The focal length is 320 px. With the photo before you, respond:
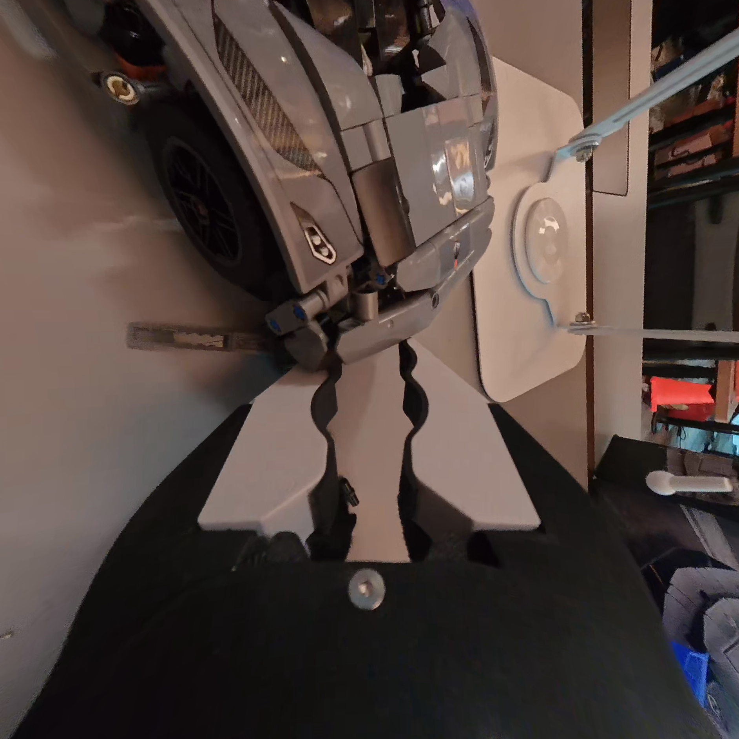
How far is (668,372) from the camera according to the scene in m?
1.490

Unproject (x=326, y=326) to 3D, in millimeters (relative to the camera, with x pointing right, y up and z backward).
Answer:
(-13, 13, -97)

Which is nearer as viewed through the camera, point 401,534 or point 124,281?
point 124,281

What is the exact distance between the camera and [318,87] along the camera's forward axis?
0.071m

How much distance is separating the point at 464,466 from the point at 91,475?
0.398ft

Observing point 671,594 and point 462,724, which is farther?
point 671,594

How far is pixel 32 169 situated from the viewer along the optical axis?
0.093m

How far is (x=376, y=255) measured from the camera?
0.090 m

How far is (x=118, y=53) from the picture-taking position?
0.079 metres

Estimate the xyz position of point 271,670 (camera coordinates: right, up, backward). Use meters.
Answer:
(-0.013, -0.039, -0.041)

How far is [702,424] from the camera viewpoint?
10.031ft

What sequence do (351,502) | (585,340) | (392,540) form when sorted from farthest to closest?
(585,340) > (392,540) > (351,502)

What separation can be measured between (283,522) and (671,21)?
6.835ft

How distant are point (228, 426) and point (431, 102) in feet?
0.374

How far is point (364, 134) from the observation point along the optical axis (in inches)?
3.07

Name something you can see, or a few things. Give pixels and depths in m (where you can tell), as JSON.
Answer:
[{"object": "clear dome", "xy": [543, 239]}, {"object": "small black pin", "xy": [348, 493], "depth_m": 0.163}, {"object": "black wheel", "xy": [202, 206], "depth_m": 0.091}, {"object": "grey strip", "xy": [177, 336], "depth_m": 0.117}]

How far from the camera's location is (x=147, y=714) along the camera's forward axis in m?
0.038

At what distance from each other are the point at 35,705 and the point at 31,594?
91 millimetres
